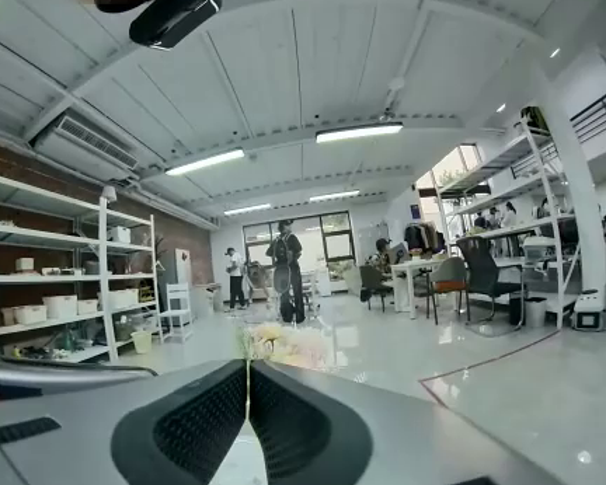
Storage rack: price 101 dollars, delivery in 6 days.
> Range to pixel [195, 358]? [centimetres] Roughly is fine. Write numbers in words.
one hundred ninety-nine centimetres
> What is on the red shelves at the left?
The shelves at the left are white, not red, and they hold several white bins.
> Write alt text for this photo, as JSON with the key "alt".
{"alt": "Wide-angle view of a bright workshop with storage shelves, chairs and several people, seen from above a gripper"}
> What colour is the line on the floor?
The line on the floor is red.
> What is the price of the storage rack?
The storage rack costs 101 dollars.
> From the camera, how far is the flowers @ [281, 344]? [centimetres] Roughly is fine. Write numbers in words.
twenty-nine centimetres
